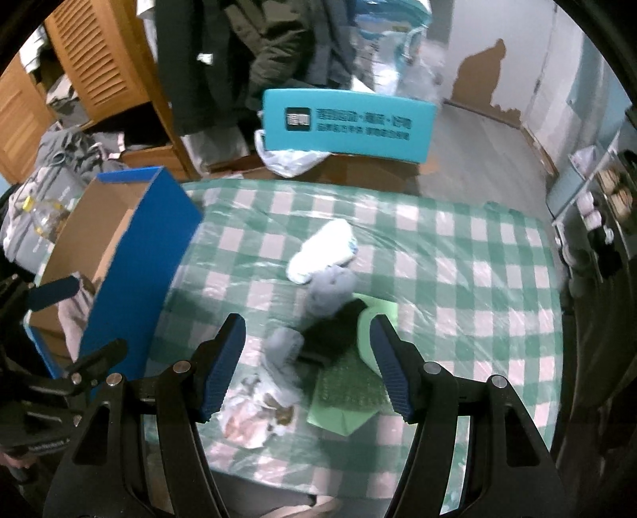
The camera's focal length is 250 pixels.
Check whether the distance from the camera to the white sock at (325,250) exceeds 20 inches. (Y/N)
N.

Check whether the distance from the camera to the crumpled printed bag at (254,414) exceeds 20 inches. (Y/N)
N.

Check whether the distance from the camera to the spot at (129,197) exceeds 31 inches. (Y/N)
N.

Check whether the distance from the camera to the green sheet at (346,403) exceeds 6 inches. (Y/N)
Y.

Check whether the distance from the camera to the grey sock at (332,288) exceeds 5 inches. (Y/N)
Y.

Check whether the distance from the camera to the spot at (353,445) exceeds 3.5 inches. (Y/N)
Y.

